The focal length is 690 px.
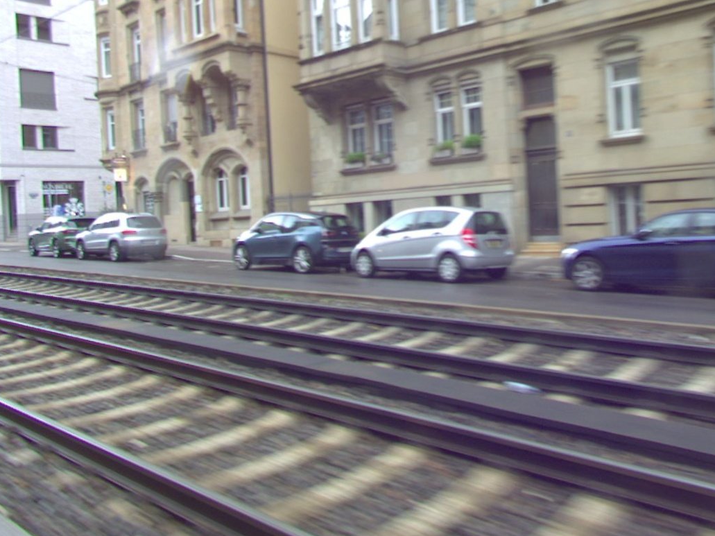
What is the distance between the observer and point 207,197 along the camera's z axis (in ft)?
97.3

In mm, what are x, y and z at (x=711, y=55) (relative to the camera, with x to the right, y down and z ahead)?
(7812, -4540, 14265)

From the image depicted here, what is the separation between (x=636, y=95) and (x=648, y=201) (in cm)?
270

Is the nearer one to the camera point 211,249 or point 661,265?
point 661,265

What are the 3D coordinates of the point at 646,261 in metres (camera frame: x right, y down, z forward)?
(4.78, -0.10, 11.02)

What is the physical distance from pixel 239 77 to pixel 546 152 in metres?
13.2

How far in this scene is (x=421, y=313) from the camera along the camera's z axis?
9298mm

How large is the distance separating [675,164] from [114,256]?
18761 millimetres

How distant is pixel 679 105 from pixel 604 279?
576cm

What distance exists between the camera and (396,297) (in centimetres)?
1190

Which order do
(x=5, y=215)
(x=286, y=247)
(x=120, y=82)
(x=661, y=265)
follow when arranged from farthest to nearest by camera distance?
(x=5, y=215), (x=120, y=82), (x=286, y=247), (x=661, y=265)

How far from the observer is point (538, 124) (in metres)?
18.0

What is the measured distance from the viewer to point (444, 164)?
19805mm

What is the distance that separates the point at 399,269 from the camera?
15.2 metres

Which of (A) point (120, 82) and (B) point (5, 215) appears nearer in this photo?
(A) point (120, 82)

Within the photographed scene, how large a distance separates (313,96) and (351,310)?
45.9ft

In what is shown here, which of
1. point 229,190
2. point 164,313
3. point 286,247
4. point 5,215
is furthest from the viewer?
point 5,215

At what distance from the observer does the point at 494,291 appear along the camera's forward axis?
12462 mm

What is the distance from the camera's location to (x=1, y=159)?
4626 cm

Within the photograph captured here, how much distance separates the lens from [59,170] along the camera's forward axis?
1912 inches

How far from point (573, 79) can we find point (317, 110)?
922cm

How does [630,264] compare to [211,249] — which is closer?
[630,264]

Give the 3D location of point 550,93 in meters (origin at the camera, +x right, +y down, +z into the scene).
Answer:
(5.11, -4.48, 17.69)
